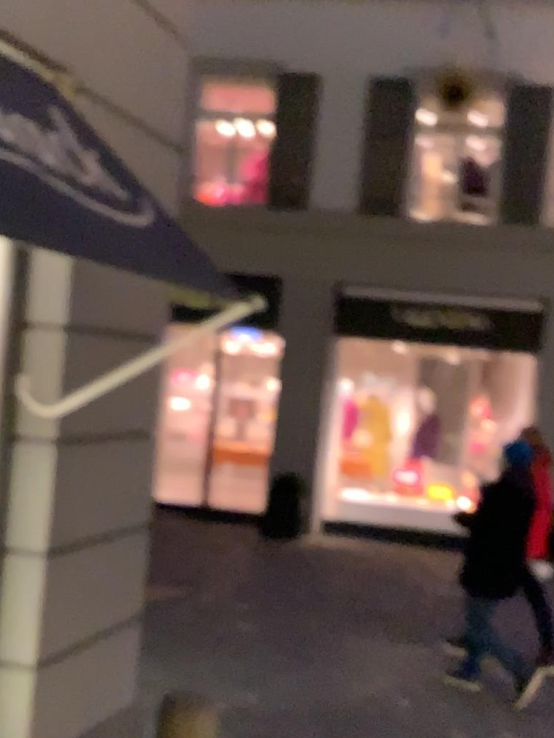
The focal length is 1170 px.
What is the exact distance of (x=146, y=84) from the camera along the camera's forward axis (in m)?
4.43

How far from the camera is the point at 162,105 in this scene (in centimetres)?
458

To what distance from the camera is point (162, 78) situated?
4.54m

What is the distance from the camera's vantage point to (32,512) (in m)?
4.12

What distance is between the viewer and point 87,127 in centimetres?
387

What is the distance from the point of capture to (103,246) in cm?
277

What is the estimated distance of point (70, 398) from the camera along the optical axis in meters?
4.30

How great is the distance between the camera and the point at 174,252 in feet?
10.4
